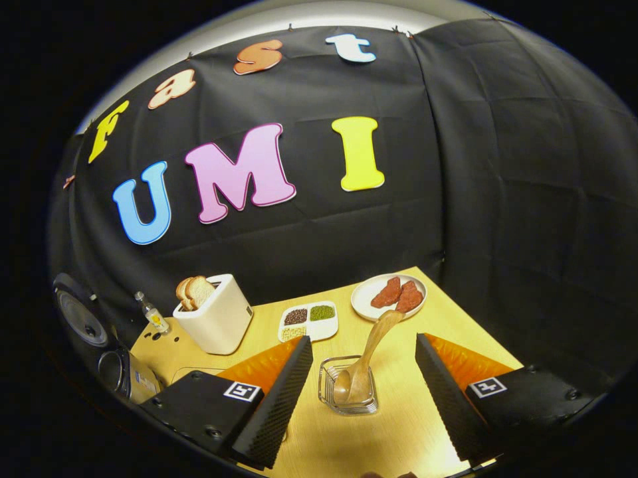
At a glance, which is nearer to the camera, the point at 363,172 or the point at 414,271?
the point at 414,271

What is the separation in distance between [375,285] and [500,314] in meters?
0.640

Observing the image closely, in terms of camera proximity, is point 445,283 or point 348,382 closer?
point 348,382

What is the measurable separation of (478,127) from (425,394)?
3.262 feet

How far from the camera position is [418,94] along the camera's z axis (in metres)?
0.680

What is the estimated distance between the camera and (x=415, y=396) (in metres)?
0.233

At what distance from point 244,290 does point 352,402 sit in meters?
0.633

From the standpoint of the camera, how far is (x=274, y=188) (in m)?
0.688

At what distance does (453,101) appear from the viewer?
23.82 inches

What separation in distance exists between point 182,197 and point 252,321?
527 mm

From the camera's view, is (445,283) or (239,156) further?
(445,283)

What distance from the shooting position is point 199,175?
0.621 metres

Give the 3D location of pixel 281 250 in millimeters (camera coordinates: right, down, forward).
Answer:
(-133, 45, 741)

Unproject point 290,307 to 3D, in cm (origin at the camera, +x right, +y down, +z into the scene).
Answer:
(-9.7, 23.7, 63.1)

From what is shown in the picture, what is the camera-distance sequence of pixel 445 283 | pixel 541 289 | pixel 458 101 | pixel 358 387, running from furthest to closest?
pixel 445 283 > pixel 458 101 > pixel 541 289 > pixel 358 387

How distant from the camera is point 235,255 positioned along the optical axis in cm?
71.5

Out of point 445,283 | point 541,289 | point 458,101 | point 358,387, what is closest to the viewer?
point 358,387

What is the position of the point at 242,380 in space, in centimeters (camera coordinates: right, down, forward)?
(-4.4, 7.9, 8.1)

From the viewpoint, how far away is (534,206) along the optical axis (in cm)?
43.9

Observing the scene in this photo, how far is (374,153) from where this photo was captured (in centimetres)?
72.1

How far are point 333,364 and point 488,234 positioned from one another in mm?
789

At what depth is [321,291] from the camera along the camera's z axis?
2.643 feet

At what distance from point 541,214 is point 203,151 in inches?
46.98
